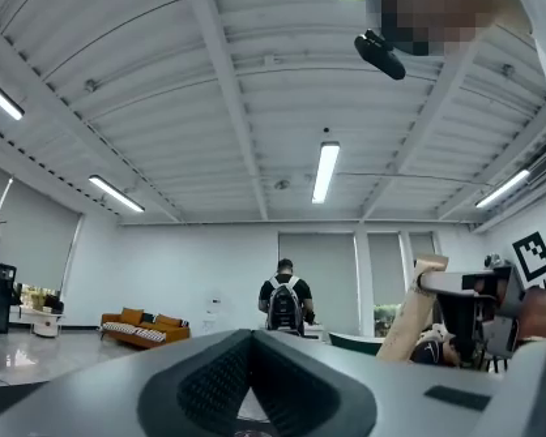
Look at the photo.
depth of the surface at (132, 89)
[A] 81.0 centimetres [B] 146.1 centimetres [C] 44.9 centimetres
[B]
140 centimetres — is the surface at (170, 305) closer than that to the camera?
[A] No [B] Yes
[A]
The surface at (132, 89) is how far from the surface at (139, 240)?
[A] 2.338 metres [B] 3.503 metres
[B]
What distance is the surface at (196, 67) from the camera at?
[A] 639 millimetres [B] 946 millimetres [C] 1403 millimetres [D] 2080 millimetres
[C]
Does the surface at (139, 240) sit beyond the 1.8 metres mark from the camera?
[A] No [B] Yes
[B]
